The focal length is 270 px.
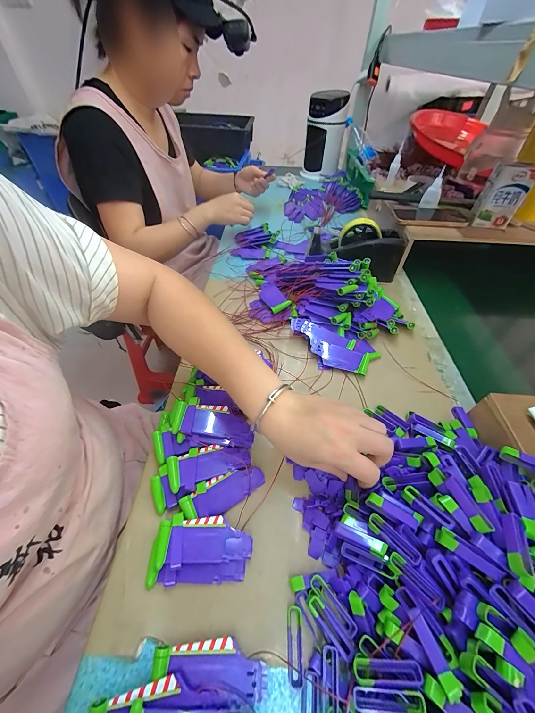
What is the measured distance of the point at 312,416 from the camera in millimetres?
260

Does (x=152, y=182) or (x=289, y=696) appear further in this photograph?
(x=152, y=182)

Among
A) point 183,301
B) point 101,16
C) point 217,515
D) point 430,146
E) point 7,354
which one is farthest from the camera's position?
point 430,146

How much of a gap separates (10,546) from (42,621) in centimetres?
11.0

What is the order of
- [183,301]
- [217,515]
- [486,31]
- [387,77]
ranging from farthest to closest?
1. [387,77]
2. [486,31]
3. [183,301]
4. [217,515]

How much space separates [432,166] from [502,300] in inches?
18.52

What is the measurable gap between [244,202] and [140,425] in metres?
0.556

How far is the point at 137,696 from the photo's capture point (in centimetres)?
19.8

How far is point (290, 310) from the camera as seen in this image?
0.494 metres

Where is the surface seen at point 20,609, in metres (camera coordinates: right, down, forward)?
(-0.204, 0.210, 0.223)

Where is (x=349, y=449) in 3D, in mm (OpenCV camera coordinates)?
(75, 84, 245)

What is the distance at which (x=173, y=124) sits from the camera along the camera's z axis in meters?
0.718

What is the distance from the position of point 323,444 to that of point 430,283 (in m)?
0.669

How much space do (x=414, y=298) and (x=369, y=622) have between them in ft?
1.690

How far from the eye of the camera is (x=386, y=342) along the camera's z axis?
457 millimetres

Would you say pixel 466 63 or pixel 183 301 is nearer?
pixel 183 301

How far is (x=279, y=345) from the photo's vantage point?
1.496 feet

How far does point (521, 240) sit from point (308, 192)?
22.75 inches

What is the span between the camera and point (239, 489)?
30.1 cm

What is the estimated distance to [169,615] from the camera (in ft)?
0.774

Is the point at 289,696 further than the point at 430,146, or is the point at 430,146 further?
the point at 430,146

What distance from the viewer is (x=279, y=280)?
0.544 meters

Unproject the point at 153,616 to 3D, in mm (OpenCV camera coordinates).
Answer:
(-99, 227, 235)
